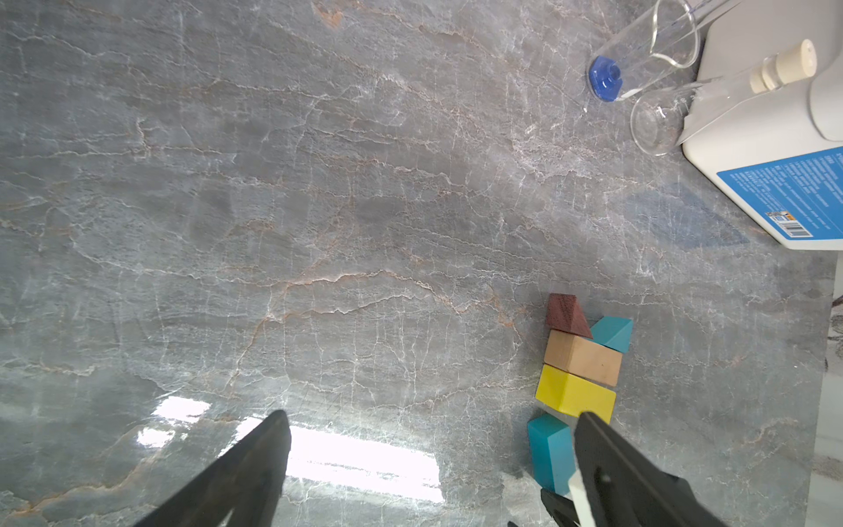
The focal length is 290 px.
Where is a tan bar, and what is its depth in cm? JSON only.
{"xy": [584, 358], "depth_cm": 24.6}
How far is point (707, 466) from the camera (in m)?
0.352
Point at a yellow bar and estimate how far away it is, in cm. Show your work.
Position in the image: (572, 398)
Edges: (539, 383), (612, 411)
Apparent size = √((612 − 539)² + (411 − 383)²) = 78 px
Actual size ≈ 6.5 cm
Depth = focal length × actual size ÷ apparent size = 290 × 6.5 ÷ 78 = 24.2 cm
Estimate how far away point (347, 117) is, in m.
0.210
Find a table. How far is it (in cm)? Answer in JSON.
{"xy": [319, 182], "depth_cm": 20.2}
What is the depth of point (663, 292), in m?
0.331
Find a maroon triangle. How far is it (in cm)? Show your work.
Position in the image: (564, 314)
Edges: (566, 333), (575, 297)
Apparent size = √((575 − 566)² + (333 − 297)²) = 37 px
Actual size ≈ 2.9 cm
Depth = focal length × actual size ÷ apparent size = 290 × 2.9 ÷ 37 = 22.7 cm
